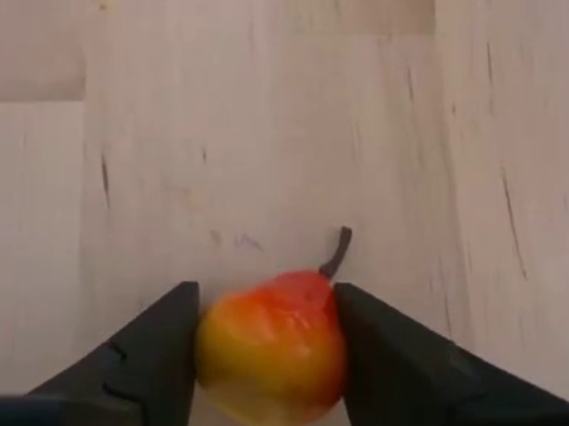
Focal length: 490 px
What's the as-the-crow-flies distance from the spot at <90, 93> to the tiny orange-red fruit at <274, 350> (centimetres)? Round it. 8
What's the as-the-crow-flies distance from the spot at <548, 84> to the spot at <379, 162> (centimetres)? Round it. 5
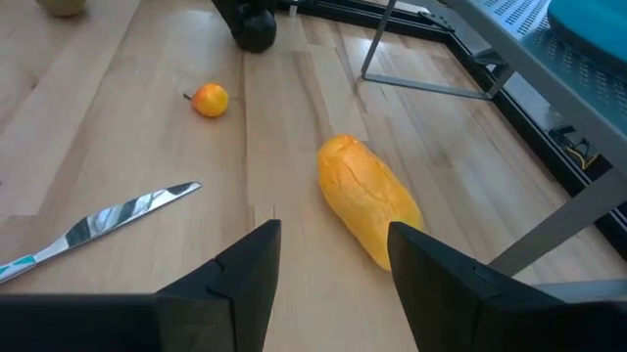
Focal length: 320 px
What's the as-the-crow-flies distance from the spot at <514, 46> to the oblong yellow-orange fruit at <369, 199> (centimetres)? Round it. 14
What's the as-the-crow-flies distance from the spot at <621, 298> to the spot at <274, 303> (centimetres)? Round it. 32
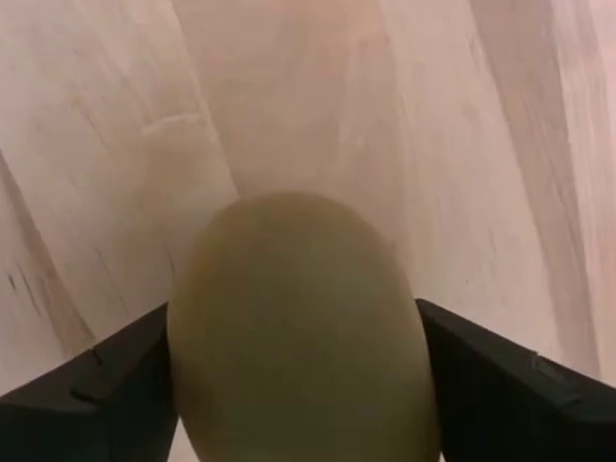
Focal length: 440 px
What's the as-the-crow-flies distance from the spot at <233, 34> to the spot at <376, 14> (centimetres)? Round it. 4
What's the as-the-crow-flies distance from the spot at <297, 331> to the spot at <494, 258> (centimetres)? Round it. 8
